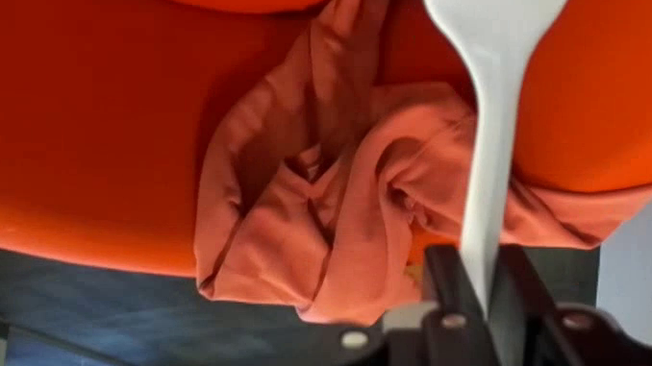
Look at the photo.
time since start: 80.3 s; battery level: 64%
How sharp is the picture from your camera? The picture is somewhat soft and blurry, especially around the gripper.
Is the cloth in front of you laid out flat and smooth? No, the cloth is crumpled and folded.
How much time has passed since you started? 80.3 s
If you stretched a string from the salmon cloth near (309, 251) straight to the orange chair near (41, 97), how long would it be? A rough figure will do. 36 centimeters.
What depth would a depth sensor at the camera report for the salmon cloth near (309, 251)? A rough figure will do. 91 centimeters.
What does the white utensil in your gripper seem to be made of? White plastic
